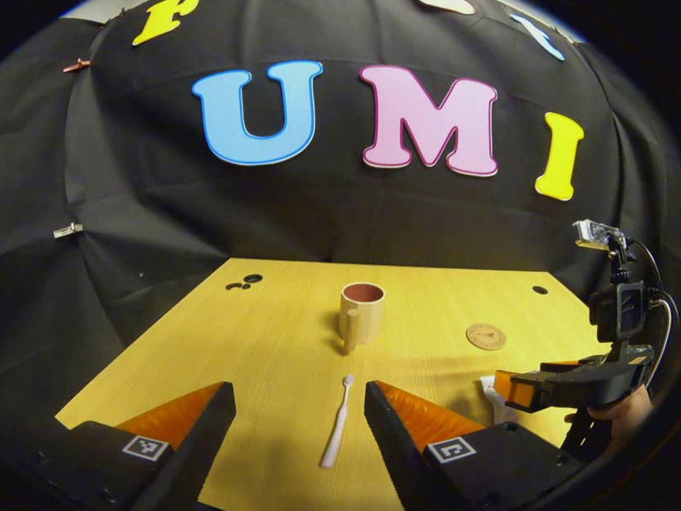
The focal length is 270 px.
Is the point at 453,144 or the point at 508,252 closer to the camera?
the point at 453,144

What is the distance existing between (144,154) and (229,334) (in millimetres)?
633

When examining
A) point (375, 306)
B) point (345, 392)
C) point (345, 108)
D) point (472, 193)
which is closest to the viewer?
point (345, 392)

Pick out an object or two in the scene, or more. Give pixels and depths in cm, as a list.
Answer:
- cup [361,315]: 41.3 cm

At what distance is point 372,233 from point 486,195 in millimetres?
334

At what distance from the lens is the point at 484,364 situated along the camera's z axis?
38.4cm

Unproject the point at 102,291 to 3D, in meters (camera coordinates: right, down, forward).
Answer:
(-0.692, 0.111, 0.542)

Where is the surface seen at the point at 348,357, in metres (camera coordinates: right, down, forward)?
(0.017, 0.191, 0.411)

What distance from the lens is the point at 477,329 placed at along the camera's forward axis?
480 mm

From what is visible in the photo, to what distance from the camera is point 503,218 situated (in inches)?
25.19

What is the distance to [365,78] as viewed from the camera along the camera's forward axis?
0.479m

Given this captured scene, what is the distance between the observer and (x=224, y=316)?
0.500 metres

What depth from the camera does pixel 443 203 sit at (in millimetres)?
639

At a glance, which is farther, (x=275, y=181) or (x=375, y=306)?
(x=275, y=181)

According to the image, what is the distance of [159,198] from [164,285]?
322mm

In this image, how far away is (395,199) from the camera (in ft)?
2.112

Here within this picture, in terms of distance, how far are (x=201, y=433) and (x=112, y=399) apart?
1.212 feet

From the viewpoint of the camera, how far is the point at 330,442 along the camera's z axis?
248 millimetres
